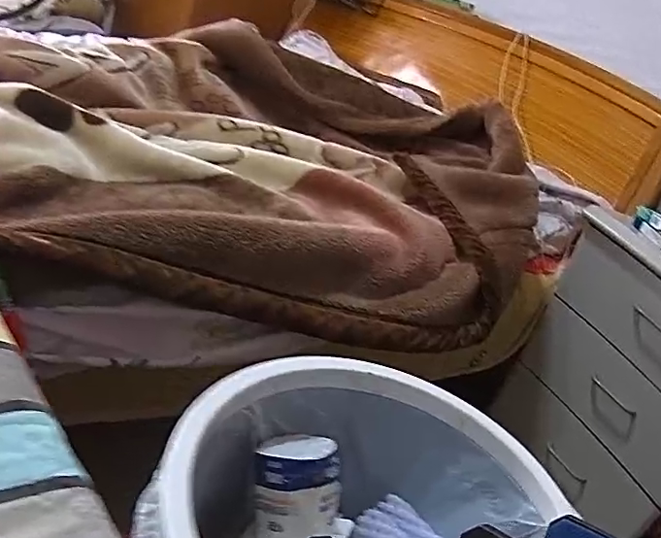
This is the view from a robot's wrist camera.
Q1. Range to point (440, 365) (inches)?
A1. ~31.2 in

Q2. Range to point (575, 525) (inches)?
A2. ~7.9 in

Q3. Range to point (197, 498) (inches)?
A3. ~11.6 in

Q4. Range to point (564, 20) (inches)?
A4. ~55.8 in

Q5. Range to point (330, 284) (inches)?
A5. ~25.7 in

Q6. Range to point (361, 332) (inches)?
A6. ~25.7 in

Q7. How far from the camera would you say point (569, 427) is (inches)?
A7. ~37.2 in

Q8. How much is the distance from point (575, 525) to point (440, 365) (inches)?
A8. ~23.4 in

